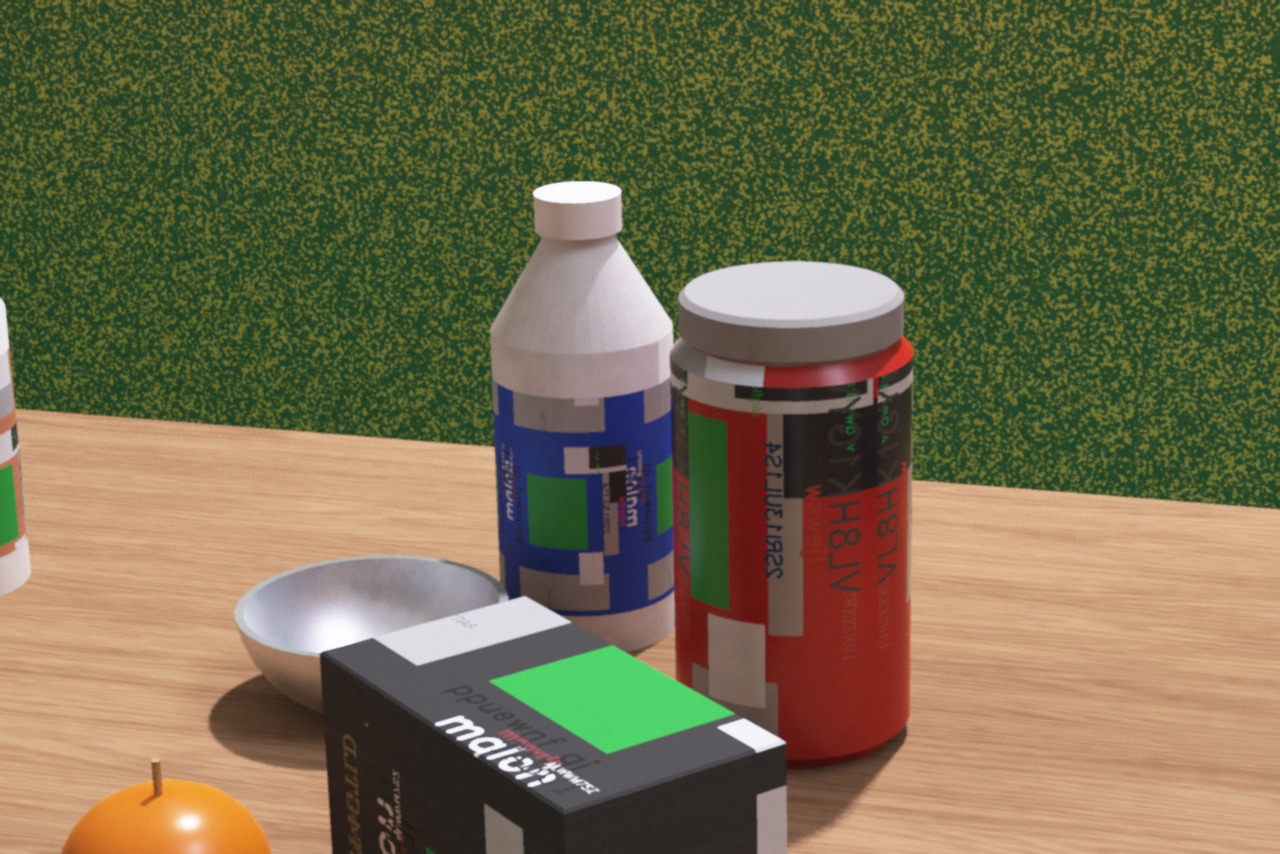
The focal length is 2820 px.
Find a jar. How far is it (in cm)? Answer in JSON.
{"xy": [795, 503], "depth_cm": 86.1}
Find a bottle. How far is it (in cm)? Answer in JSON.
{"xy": [585, 426], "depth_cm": 95.9}
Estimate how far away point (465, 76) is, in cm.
140.2
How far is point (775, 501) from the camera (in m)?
0.86
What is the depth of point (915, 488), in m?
1.14
